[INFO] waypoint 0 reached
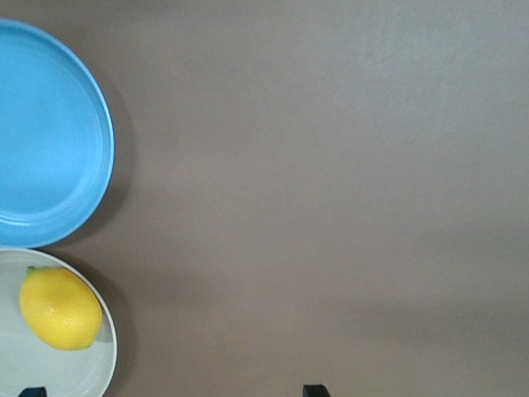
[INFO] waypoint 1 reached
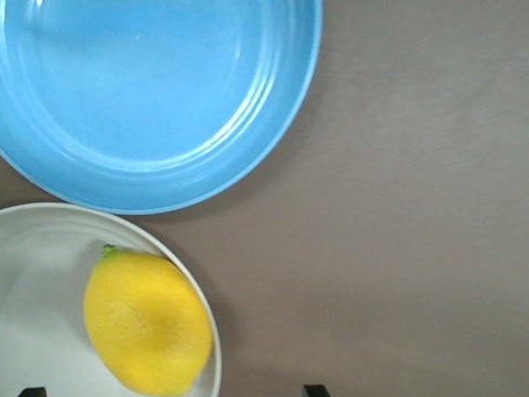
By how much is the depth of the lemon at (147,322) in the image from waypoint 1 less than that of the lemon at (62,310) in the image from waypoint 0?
15.8 centimeters
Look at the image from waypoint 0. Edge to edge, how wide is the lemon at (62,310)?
approx. 8.5 centimeters
